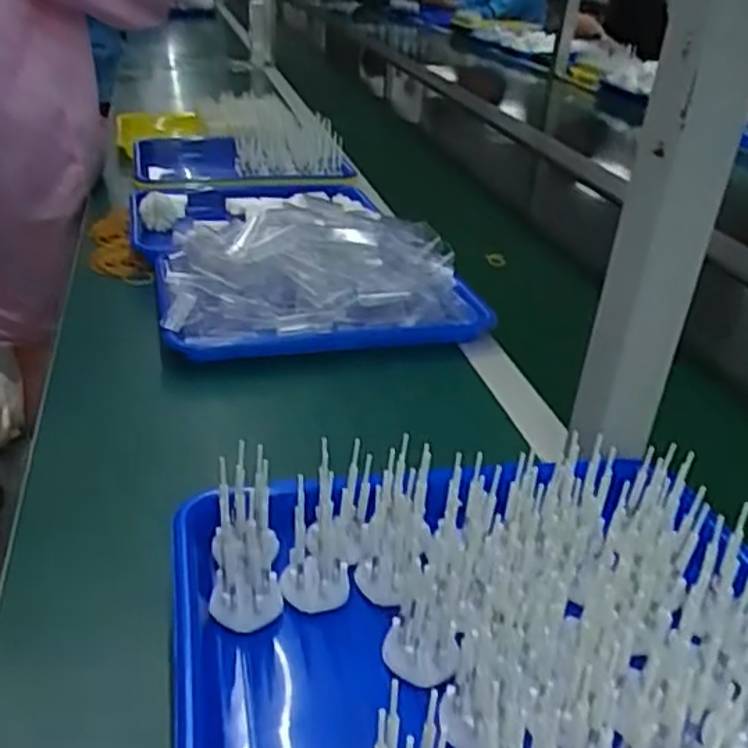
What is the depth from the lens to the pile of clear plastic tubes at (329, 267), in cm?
80.6
